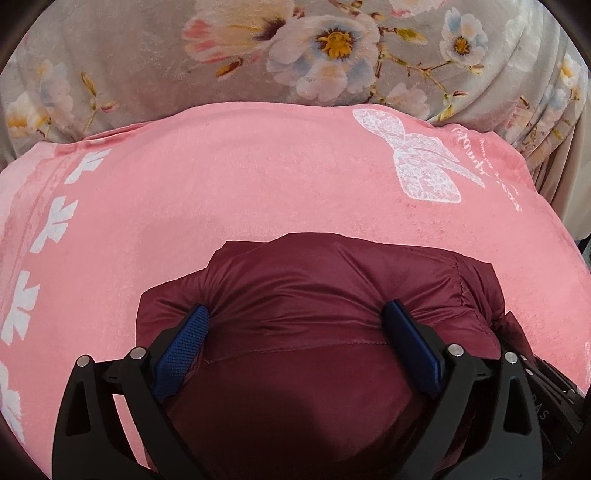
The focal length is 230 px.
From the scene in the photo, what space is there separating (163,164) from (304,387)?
311 mm

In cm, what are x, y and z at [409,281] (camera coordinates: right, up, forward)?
(6.3, -2.4, 11.3)

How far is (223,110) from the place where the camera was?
35.0cm

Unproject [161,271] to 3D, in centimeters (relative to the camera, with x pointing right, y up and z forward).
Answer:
(-12.3, -3.0, 18.3)

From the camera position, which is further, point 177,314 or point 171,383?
point 177,314

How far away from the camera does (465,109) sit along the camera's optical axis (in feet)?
1.252

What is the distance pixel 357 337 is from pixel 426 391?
43 millimetres

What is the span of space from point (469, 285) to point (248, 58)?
432 millimetres

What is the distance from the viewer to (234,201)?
235 millimetres

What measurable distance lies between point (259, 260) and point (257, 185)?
149 millimetres

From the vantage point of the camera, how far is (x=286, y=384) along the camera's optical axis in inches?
3.23

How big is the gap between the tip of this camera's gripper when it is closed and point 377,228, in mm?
131

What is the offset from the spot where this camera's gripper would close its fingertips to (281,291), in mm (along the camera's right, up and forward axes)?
(-6, 10, -25)

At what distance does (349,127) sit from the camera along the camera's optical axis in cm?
36.3

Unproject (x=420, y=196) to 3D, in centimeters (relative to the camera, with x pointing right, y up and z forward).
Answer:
(16.3, 5.6, 26.1)

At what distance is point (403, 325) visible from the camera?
0.296 feet

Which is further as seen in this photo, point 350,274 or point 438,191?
point 438,191

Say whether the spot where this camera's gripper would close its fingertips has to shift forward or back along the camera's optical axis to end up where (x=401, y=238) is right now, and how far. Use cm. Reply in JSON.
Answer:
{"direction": "forward", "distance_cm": 8.2}

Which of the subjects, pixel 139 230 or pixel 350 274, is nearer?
pixel 350 274

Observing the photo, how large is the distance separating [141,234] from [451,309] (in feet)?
0.919

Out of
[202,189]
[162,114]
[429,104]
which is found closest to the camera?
[202,189]

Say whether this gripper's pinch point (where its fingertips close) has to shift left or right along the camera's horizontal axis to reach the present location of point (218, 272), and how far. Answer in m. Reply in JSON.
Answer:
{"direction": "left", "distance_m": 0.042}

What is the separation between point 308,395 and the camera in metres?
0.078

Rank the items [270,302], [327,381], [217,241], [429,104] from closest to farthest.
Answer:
[327,381] → [270,302] → [217,241] → [429,104]

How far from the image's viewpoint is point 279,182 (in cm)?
25.1

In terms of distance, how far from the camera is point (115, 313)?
146mm

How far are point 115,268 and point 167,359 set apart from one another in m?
0.176
